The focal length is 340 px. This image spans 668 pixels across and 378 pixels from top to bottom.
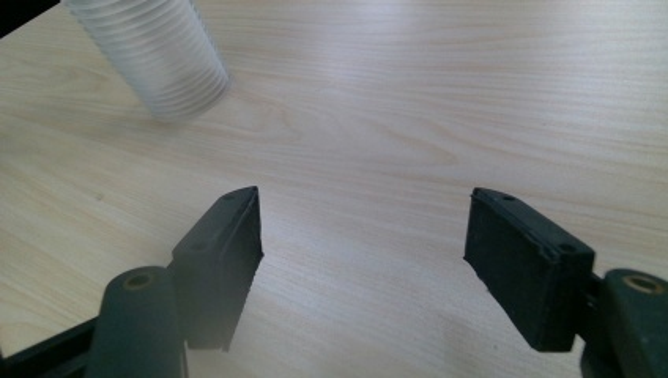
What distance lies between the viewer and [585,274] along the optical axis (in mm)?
67

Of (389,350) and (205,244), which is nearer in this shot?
(205,244)

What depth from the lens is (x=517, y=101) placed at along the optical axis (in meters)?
0.199

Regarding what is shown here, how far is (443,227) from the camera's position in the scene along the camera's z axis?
0.160m

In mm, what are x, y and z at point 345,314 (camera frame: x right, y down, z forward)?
(5, 53, 145)

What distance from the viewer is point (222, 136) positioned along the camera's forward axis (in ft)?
0.767

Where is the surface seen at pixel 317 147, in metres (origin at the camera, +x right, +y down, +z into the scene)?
(-0.010, -0.025, 0.209)

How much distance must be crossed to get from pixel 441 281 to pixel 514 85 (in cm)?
13.5

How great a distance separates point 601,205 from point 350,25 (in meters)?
0.227

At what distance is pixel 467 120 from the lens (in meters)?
0.197

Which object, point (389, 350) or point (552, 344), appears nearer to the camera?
point (552, 344)

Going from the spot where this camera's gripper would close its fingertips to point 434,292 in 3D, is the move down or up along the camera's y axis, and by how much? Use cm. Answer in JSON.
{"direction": "down", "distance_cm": 3.7}

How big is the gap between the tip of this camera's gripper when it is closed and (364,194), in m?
0.069

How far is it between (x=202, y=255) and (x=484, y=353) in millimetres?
111

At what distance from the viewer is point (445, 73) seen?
227 millimetres

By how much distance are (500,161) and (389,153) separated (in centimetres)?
5.7

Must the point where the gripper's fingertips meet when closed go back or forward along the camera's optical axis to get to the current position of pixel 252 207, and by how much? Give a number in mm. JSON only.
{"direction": "back", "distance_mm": 17}

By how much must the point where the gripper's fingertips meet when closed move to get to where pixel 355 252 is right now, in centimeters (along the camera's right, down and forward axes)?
(0.1, 2.4, 4.9)

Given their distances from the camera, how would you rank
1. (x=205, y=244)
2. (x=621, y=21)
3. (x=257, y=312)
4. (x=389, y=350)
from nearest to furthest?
(x=205, y=244) < (x=389, y=350) < (x=257, y=312) < (x=621, y=21)

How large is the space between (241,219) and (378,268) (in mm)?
86

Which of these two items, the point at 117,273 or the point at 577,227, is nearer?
the point at 577,227

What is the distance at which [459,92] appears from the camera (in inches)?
8.38

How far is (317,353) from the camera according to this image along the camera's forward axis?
0.451ft

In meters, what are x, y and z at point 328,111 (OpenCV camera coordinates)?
(-0.003, -0.051, 0.227)

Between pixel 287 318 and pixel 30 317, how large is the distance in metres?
0.139

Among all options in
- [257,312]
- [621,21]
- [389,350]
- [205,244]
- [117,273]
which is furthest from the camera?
[621,21]

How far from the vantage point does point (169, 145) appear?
0.240 meters
